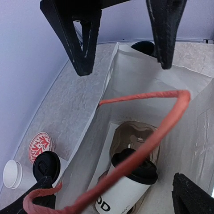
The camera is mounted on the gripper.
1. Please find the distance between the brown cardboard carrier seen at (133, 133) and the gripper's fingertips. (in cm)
28 cm in a straight line.
